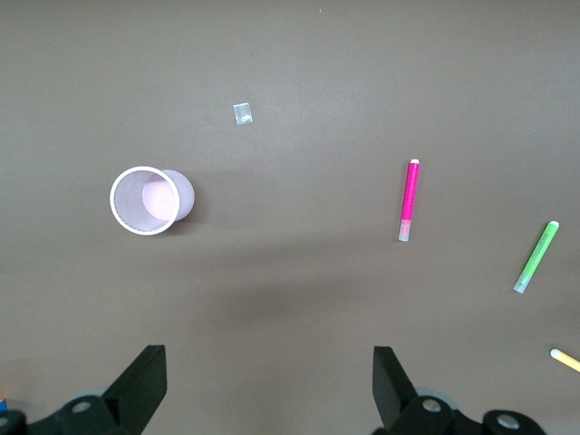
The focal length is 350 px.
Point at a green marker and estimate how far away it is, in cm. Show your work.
Location: (553, 227)
Edge pixels: (518, 291), (555, 221)
Span in the image = √((555 − 518)² + (291 − 221)²) = 79 px
Real span ≈ 12.9 cm
Distance = focal length × real span ÷ span in the image = 350 × 12.9 ÷ 79 = 57.2 cm
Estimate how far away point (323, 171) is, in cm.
55.2
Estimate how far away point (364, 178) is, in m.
0.556
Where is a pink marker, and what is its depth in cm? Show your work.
Location: (413, 165)
Edge pixels: (403, 241), (415, 159)
Span in the image = √((415 − 403)² + (241 − 159)²) = 83 px
Real span ≈ 13.1 cm
Distance = focal length × real span ÷ span in the image = 350 × 13.1 ÷ 83 = 55.2 cm
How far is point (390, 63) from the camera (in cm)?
52.8
